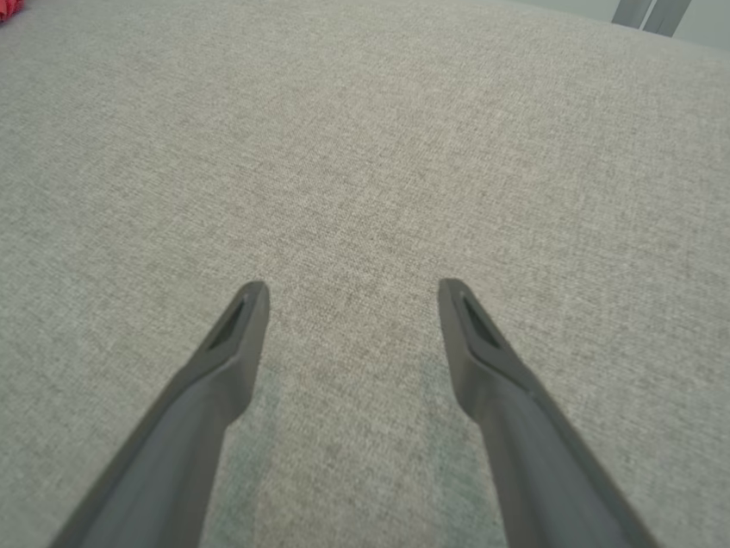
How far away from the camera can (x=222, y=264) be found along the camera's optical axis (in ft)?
0.480

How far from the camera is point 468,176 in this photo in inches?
6.74

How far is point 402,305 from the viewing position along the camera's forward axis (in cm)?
13.7

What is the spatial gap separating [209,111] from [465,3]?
7.76 inches

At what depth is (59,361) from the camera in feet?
0.424

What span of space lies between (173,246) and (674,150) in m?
0.210

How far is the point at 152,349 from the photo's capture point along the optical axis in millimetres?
130

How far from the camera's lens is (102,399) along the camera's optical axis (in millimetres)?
123

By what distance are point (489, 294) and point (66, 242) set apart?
0.155 m

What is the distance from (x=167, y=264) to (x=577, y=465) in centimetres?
13.4

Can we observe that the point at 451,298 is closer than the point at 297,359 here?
Yes

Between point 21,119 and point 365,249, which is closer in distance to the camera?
point 365,249

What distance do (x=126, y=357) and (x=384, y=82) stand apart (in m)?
0.170

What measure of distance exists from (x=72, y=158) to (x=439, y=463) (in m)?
0.193

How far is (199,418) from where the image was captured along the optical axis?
0.071 metres

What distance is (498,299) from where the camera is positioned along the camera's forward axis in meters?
0.139

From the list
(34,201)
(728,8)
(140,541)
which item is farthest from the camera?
(728,8)

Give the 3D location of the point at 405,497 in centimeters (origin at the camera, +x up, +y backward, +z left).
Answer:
(-5.6, -10.9, -1.0)

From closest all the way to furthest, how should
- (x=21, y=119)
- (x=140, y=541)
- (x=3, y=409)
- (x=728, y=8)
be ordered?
(x=140, y=541) → (x=3, y=409) → (x=21, y=119) → (x=728, y=8)

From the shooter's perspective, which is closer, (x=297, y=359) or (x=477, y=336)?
(x=477, y=336)

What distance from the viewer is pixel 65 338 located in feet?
0.436

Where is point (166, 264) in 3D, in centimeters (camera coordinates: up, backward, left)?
(0.3, -14.7, 7.0)

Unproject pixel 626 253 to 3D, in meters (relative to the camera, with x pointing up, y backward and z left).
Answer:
(0.007, -0.151, -0.090)
